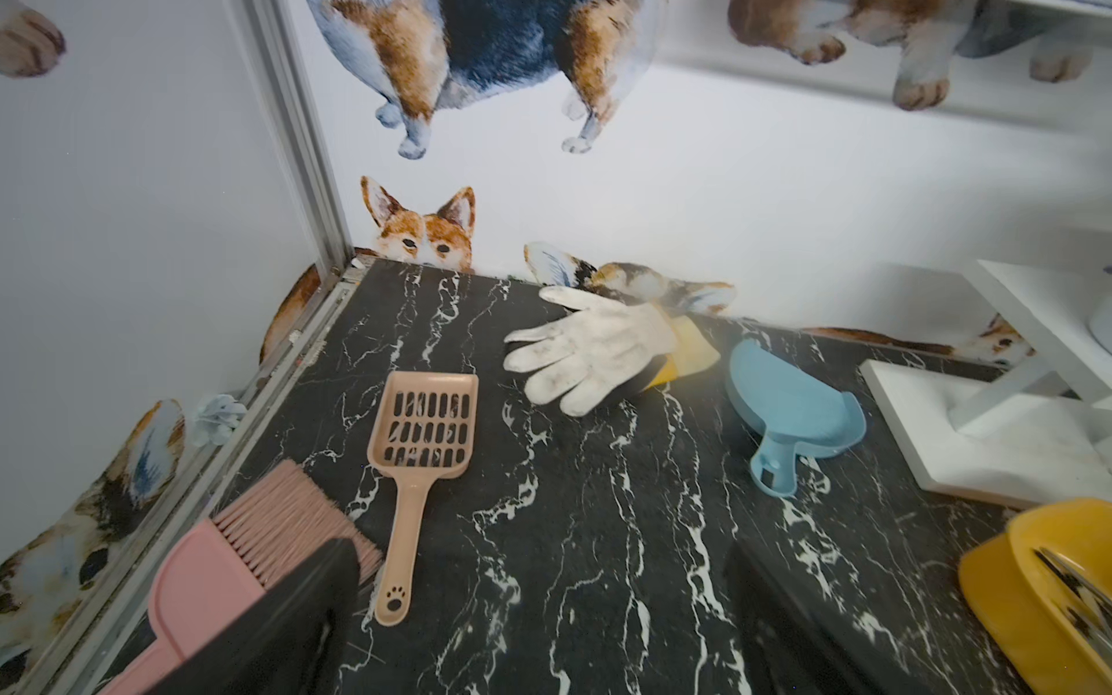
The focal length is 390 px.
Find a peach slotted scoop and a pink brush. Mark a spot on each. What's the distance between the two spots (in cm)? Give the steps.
Peach slotted scoop: pixel (423, 435), depth ~ 36.2 cm
Pink brush: pixel (233, 556), depth ~ 27.8 cm
Offset in the image plane ~ 12.5 cm
Depth offset = 36.2 - 27.8 = 8.4 cm
Straight-line distance = sqrt(offset in the image plane**2 + depth offset**2) = sqrt(12.5**2 + 8.4**2) = 15.1 cm
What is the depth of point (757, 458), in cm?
35.5
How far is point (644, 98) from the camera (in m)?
0.39
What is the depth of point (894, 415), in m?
0.42
